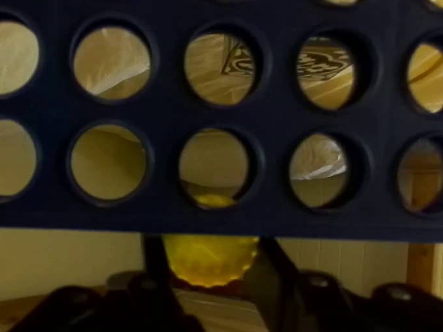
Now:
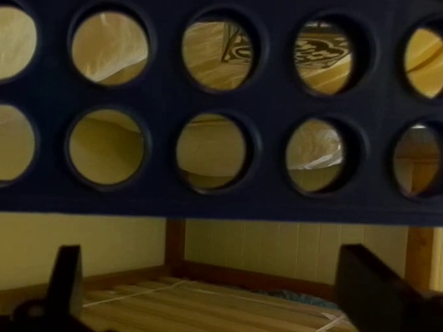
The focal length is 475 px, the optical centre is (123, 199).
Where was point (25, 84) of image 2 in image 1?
[27, 99]
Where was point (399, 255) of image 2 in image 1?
[401, 266]
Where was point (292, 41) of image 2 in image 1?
[295, 56]
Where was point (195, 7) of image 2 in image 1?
[197, 22]
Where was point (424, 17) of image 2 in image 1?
[427, 33]
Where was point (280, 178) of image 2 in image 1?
[284, 194]
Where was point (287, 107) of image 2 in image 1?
[290, 122]
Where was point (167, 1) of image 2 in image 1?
[169, 16]
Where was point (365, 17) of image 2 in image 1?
[368, 32]
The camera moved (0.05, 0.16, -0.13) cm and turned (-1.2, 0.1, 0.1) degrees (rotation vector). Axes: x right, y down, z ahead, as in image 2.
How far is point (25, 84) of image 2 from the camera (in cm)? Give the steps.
In image 1: (27, 99)
Lens distortion: small
Without the rotation = (27, 99) rotated by (1.2, -0.1, -0.1) degrees = (26, 89)
Disparity in y = 89 - 84 = 5 px, too small to triangulate
Depth: about 14.2 cm
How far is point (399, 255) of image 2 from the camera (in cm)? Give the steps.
In image 1: (401, 266)
Lens distortion: small
Without the rotation = (401, 266) rotated by (1.2, -0.1, -0.1) degrees = (399, 255)
Disparity in x = 399 - 399 = 0 px, too small to triangulate
Depth: about 151.3 cm
